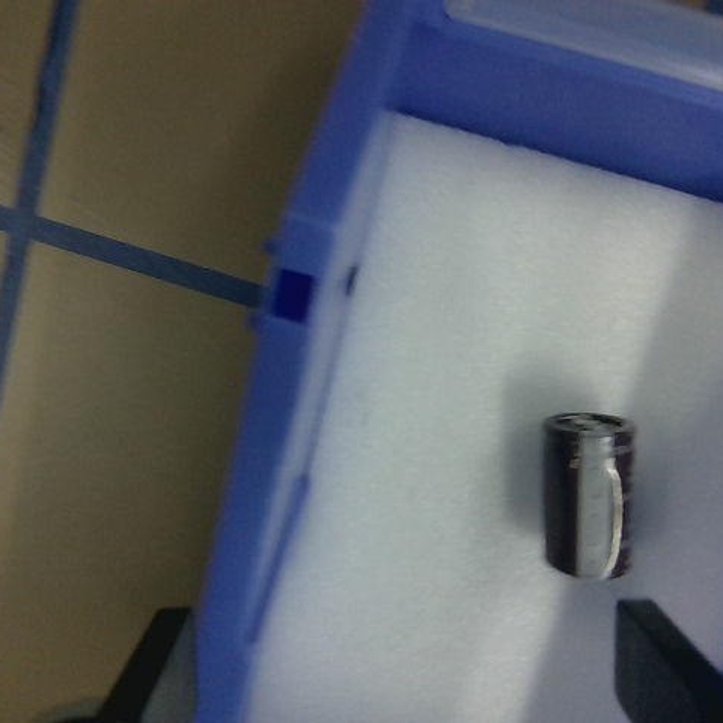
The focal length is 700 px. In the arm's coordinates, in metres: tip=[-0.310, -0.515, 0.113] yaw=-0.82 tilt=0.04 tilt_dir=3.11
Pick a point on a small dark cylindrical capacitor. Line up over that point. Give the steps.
Small dark cylindrical capacitor: at (591, 493)
Where the gripper would land: (386, 471)
Gap right in the image ≈ 0.074 m
Gap up in the image ≈ -0.002 m
Image right, in the arm's axes = (cos(yaw), sin(yaw)) = (cos(-0.82), sin(-0.82)) = (0.682, -0.731)
Image up, in the arm's axes = (-sin(yaw), cos(yaw)) = (0.731, 0.682)
Move = gap right × image right + gap up × image up = 0.074 × (0.682, -0.731) + (-0.002) × (0.731, 0.682) = (0.049, -0.055) m
Target = tip + move = (-0.310, -0.515) + (0.049, -0.055) = (-0.261, -0.570) m
Length of the move = √(0.049² + (-0.055)²) = 0.074 m
Lined up already (within 0.02 m)? 0.074 ≥ 0.02, so no
